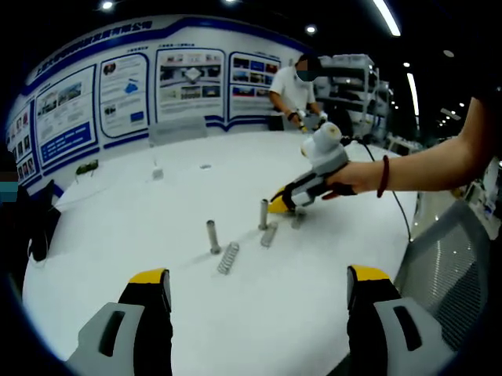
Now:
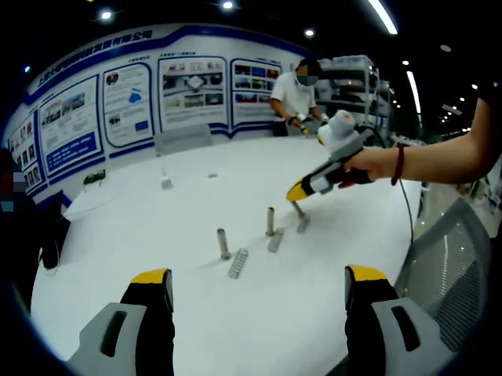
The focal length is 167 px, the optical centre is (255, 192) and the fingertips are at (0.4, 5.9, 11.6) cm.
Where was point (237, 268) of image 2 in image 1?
[228, 263]
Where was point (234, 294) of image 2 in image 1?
[227, 290]
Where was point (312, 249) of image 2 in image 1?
[307, 245]
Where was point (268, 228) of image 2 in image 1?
[261, 221]
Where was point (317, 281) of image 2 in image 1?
[312, 279]
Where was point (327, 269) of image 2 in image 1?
[323, 267]
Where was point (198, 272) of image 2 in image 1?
[188, 267]
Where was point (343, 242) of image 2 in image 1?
[339, 240]
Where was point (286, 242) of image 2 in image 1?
[280, 237]
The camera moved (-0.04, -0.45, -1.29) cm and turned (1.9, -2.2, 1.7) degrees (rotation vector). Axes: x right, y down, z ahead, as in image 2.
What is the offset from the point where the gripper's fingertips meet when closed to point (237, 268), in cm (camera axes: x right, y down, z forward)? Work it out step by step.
In image 1: (228, 263)
Lens distortion: small
Without the rotation = (228, 263) rotated by (-1.9, 2.2, -1.7) degrees = (236, 270)
Parallax in y = 270 − 268 = 2 px, too small to triangulate
Depth by eye ≈ 23.6 cm
Right of the camera ≈ -2.7 cm
Down from the camera ≈ 11.7 cm
From the fingertips = (right, down, depth) − fingertips = (-2.7, 11.7, 23.6) − (0.4, 5.9, 11.6) = (-3.1, 5.8, 12.0) cm
Would closing now pinch that exact spot? no
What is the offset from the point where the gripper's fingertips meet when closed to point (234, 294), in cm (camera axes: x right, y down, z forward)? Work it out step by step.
In image 1: (227, 290)
Lens distortion: too large to triangulate
Depth by eye ≈ 19.6 cm
Right of the camera ≈ -2.8 cm
Down from the camera ≈ 14.2 cm
From the fingertips = (right, down, depth) − fingertips = (-2.8, 14.2, 19.6) − (0.4, 5.9, 11.6) = (-3.2, 8.3, 8.0) cm
Would closing now pinch that exact spot? no
